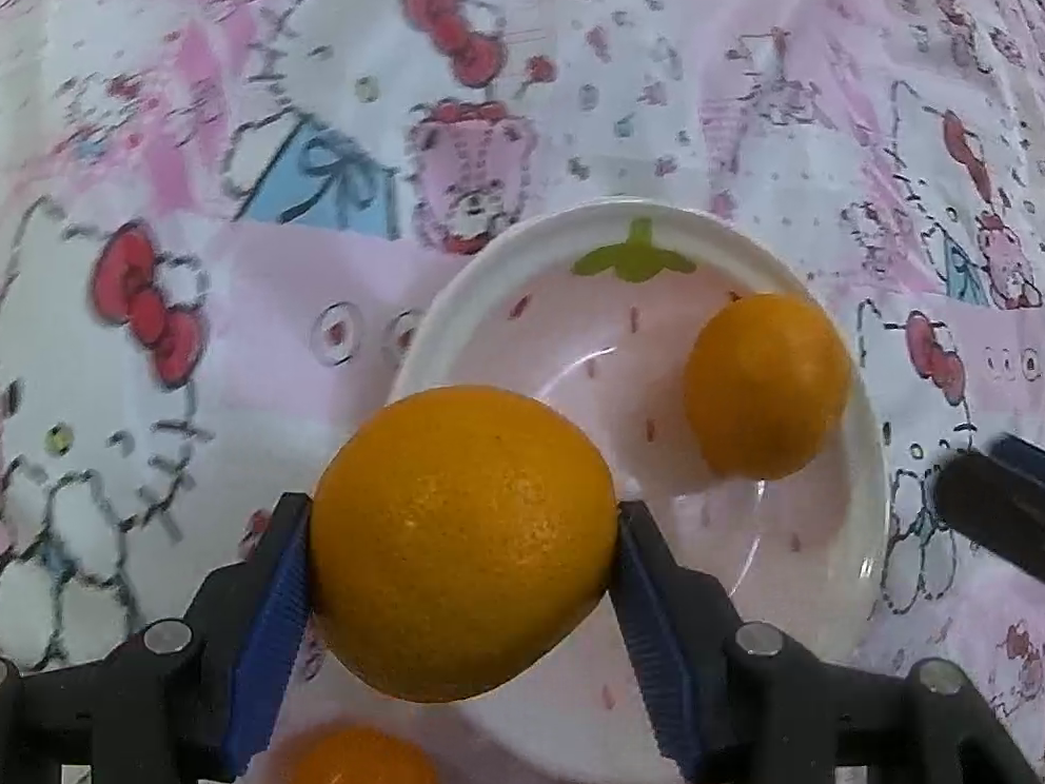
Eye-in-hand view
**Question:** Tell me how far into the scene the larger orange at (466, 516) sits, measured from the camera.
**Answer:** 3.7 in

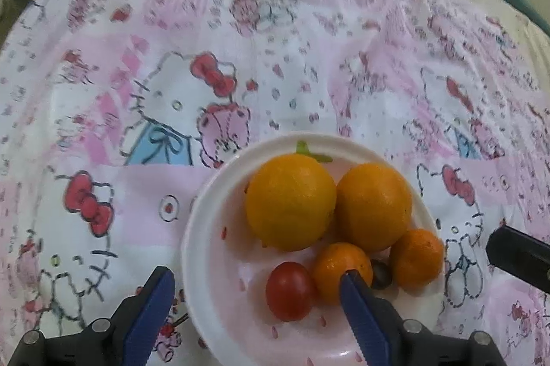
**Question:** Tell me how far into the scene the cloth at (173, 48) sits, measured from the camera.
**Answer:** 9.3 in

